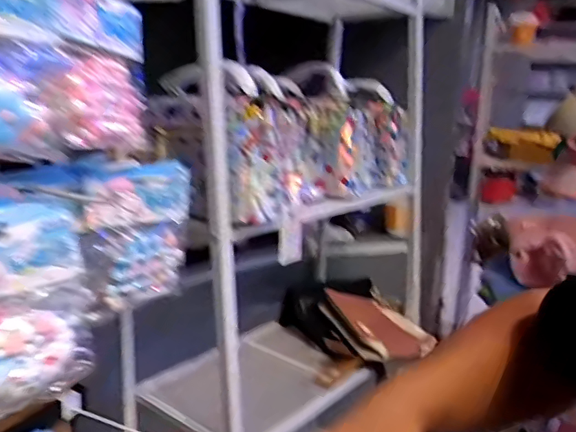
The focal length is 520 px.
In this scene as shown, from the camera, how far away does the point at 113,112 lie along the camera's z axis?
524mm

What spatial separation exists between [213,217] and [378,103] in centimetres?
50.2

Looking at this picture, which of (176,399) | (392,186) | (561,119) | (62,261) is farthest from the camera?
(561,119)

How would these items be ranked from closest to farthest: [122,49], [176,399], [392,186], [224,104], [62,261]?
1. [62,261]
2. [122,49]
3. [224,104]
4. [176,399]
5. [392,186]

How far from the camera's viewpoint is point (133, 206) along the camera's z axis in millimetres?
607

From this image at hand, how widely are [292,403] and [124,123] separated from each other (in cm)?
61.5

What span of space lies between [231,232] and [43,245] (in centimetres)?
29.6

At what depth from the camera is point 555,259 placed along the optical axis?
116.4 cm

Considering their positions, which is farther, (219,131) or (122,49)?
(219,131)

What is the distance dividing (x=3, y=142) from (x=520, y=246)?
3.812ft

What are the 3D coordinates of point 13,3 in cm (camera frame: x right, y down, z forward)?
(-21.5, -16.7, 40.3)

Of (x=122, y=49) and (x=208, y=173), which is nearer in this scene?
(x=122, y=49)

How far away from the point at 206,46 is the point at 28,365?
43.5 centimetres

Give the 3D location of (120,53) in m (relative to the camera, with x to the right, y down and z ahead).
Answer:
(-0.178, -0.173, 0.547)

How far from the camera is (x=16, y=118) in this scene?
40.4 centimetres

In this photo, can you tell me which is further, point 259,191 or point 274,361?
point 274,361

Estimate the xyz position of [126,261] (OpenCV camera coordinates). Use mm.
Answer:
(-187, 53, 595)

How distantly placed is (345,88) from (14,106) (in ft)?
2.34

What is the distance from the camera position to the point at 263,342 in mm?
1103

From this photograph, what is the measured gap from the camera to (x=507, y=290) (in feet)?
4.29

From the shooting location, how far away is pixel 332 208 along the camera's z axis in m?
0.86

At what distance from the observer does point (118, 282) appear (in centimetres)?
59.4

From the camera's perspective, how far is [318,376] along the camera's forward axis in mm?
974
